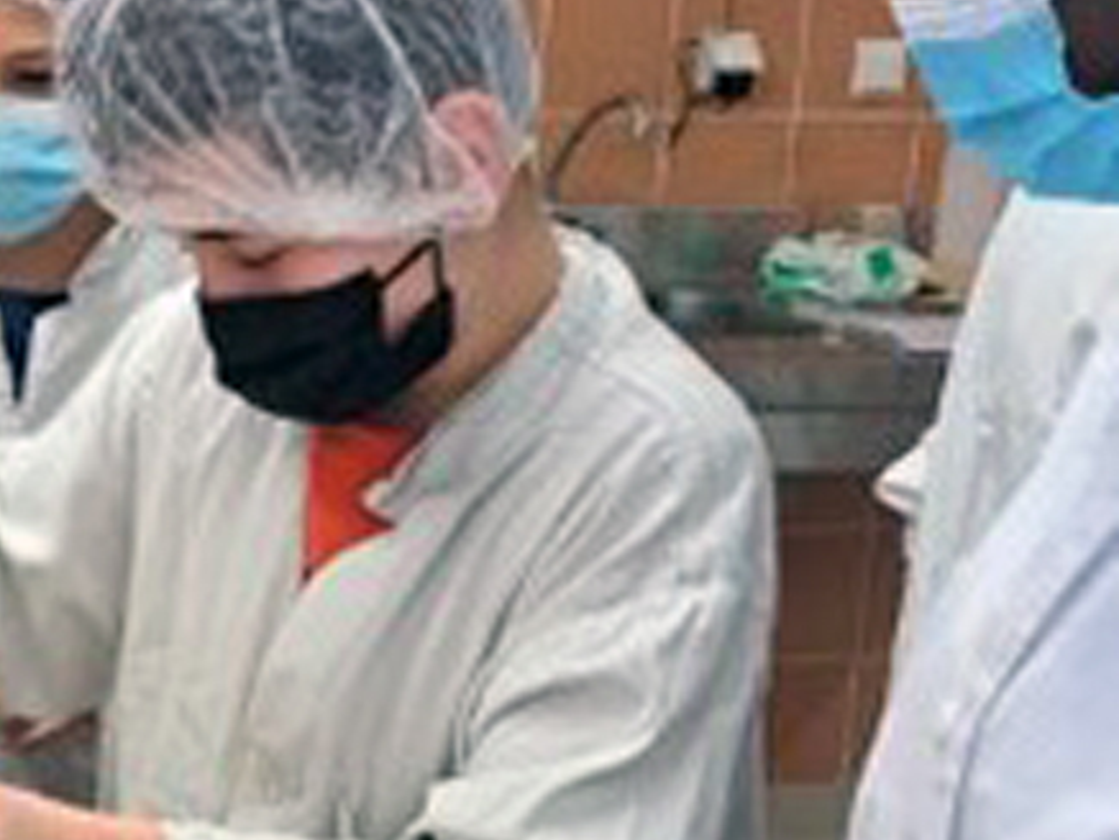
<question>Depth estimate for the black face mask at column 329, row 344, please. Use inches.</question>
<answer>~71.9 in</answer>
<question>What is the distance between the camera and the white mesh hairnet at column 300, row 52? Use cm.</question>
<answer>~179.3 cm</answer>
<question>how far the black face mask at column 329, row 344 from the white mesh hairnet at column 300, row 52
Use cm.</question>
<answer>~14.5 cm</answer>
